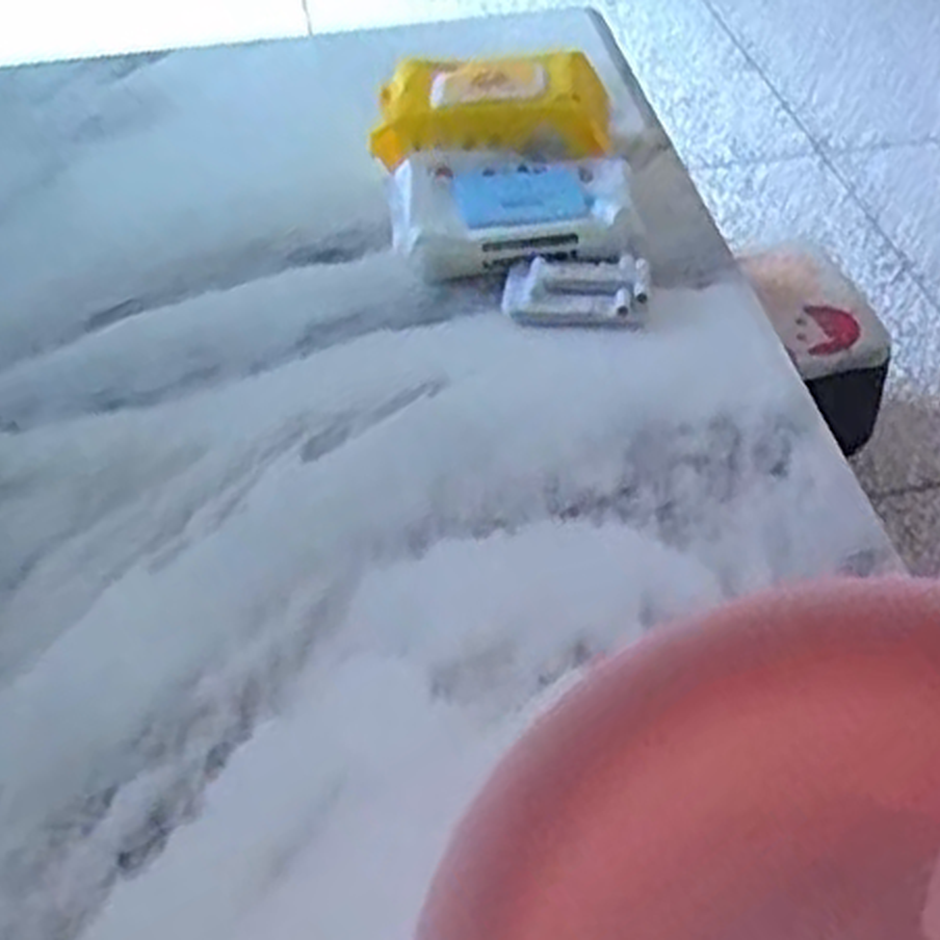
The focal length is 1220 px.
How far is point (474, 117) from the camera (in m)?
0.983
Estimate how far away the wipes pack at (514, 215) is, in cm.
95.2
